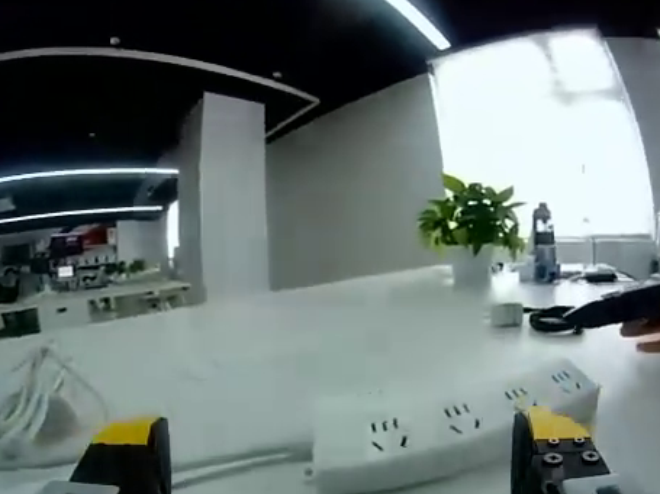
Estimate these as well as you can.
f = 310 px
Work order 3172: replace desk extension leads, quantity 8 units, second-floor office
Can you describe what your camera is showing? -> My open gripper is over a white desk with a white power strip on it, in an office with a potted plant near a bright window and a hand reaching in from the right.
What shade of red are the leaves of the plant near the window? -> Green
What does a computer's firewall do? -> It monitors network traffic and blocks connections that its rules don't allow.
depth of the white power strip seen at (450,423) -> 5.6 inches
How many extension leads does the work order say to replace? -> The work order says to replace 8 units.
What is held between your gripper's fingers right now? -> Nothing, they're open
